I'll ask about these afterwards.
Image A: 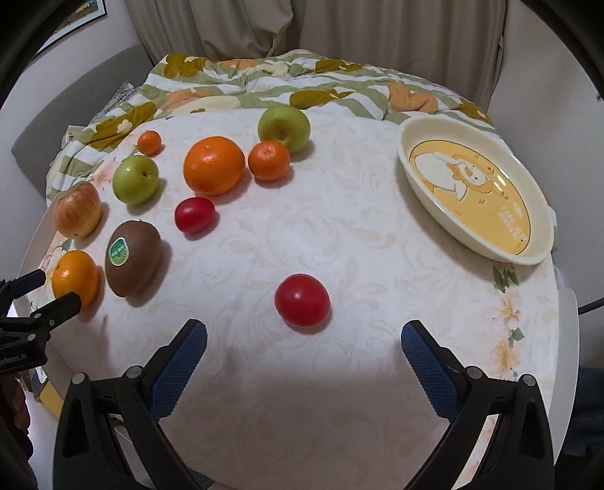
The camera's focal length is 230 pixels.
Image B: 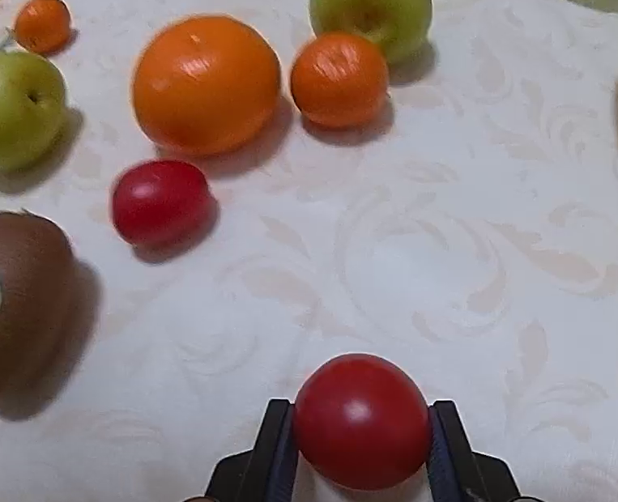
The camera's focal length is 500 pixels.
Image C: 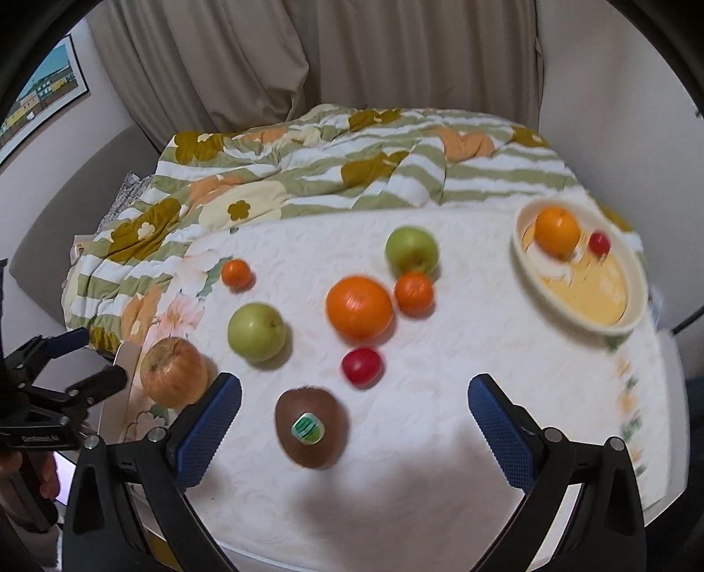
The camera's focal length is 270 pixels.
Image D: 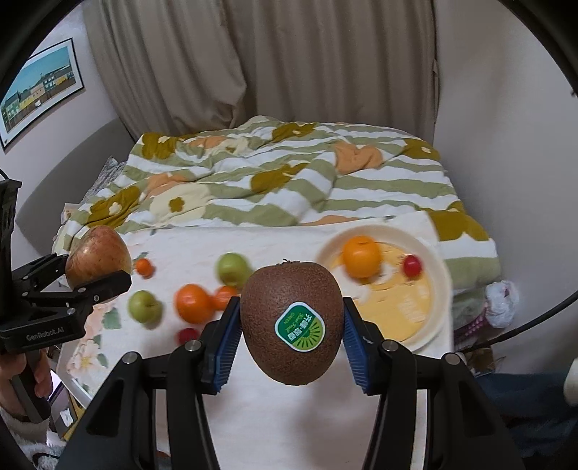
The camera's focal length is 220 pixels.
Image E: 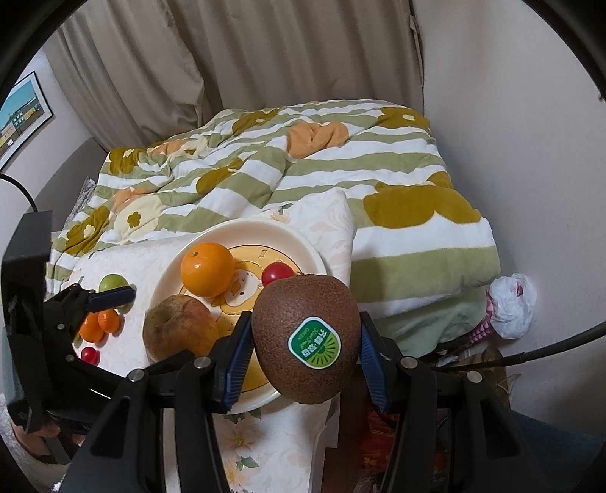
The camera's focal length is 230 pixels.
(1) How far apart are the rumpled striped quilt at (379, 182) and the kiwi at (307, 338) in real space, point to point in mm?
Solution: 507 mm
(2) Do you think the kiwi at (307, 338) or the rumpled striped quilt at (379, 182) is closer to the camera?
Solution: the kiwi
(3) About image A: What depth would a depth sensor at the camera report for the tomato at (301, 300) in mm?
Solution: 127 mm
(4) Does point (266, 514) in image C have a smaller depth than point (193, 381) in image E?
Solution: no
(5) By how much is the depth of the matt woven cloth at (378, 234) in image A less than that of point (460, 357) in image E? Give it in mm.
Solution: 467 mm
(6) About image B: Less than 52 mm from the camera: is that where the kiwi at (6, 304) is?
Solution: no
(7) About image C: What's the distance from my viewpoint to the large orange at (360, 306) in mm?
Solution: 213 mm
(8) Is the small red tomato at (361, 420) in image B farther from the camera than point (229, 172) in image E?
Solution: no
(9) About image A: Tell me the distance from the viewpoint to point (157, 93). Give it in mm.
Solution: 702 mm
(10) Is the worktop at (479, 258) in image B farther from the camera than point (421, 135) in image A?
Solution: no
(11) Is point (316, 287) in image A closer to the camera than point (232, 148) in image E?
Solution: yes
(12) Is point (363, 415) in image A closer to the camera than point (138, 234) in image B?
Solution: yes
